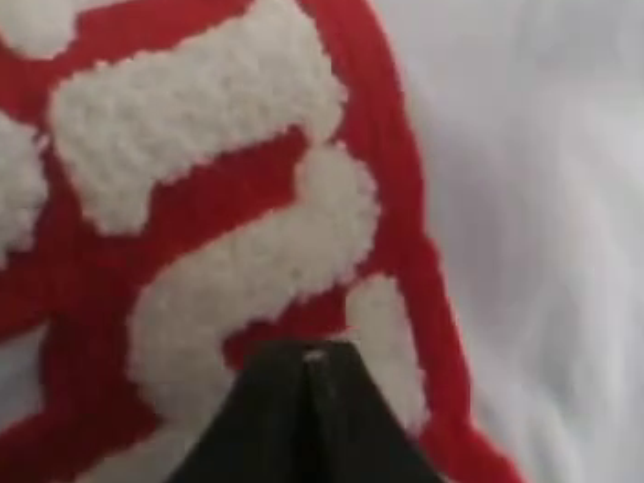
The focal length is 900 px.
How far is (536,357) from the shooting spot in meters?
0.19

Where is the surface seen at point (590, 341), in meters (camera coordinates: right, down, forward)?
(0.057, 0.021, 0.197)

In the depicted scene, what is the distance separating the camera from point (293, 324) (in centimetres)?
16.7

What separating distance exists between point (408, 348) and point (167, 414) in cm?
5.0

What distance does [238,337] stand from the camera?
162 millimetres

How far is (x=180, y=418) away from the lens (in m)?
0.16

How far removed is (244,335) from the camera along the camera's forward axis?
16.2 cm

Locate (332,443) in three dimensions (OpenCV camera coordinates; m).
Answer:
(0.001, 0.020, 0.091)

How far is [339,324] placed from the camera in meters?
0.17

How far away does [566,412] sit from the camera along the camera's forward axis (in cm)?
19.3

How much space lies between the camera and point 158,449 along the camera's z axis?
154 mm

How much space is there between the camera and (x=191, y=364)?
158mm

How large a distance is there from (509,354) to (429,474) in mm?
109

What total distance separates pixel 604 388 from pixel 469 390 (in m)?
0.03

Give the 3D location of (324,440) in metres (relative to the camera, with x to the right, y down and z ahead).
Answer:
(0.000, 0.020, 0.092)
